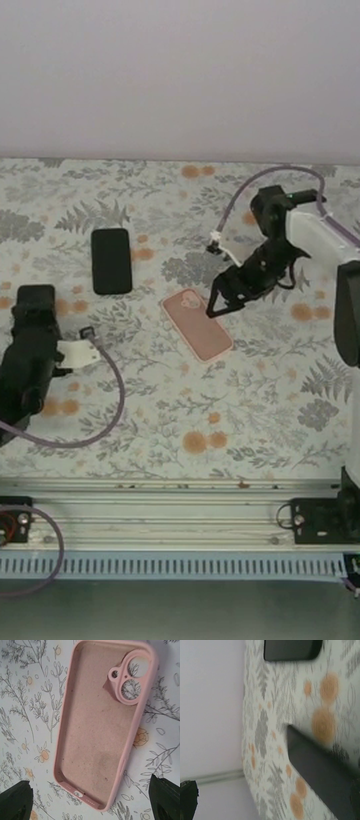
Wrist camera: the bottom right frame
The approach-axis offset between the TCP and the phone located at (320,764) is 0.07 m.
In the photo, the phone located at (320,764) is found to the right of the gripper.
